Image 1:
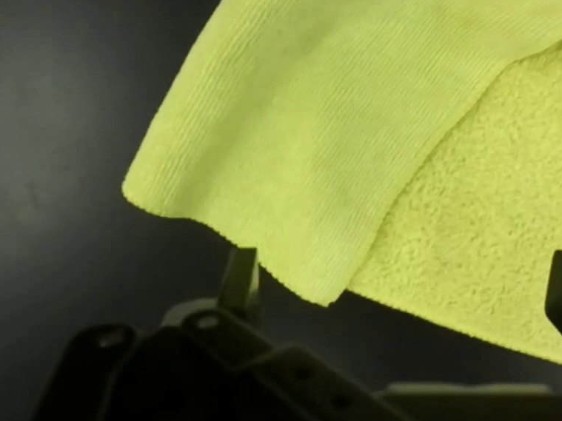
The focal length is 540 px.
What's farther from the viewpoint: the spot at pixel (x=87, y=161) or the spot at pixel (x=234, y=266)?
The spot at pixel (x=87, y=161).

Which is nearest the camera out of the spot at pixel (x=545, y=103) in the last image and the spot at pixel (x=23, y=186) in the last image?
The spot at pixel (x=545, y=103) in the last image.

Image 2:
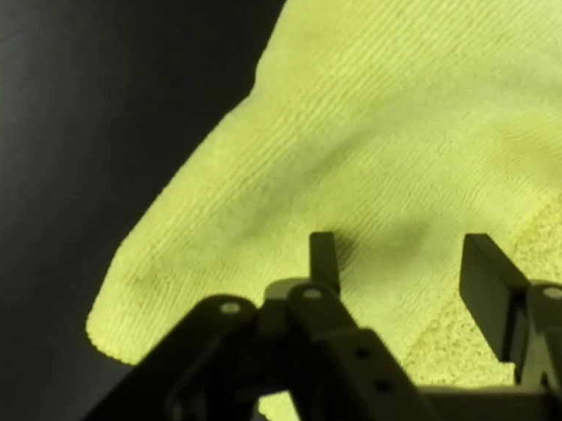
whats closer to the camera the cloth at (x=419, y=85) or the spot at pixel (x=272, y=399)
The cloth at (x=419, y=85).

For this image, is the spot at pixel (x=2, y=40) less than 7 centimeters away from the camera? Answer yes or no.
No.

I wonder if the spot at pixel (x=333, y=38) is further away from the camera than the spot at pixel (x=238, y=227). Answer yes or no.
No.

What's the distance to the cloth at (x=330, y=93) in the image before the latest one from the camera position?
21.2 centimeters.

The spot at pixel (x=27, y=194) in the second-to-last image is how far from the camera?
25.9 centimeters.

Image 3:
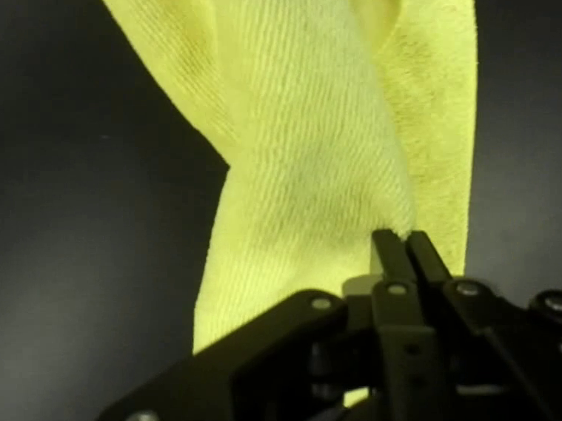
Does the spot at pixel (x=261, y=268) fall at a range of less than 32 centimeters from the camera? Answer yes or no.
Yes.

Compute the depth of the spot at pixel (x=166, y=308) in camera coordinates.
26.4 centimeters.

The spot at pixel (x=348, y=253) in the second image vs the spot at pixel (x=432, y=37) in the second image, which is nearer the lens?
The spot at pixel (x=432, y=37) in the second image.

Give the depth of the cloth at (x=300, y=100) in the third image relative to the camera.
15.1 centimeters.

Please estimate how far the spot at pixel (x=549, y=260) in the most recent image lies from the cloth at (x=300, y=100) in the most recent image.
16.6 centimeters.

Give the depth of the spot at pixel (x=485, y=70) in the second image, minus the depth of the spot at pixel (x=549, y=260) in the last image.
-11.6 centimeters.

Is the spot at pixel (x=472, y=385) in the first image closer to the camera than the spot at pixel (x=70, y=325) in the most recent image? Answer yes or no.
Yes.

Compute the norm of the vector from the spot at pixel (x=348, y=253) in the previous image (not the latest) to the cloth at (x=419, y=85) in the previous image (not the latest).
5.7 centimeters.

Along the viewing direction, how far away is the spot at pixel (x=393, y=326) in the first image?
23.2 centimeters.

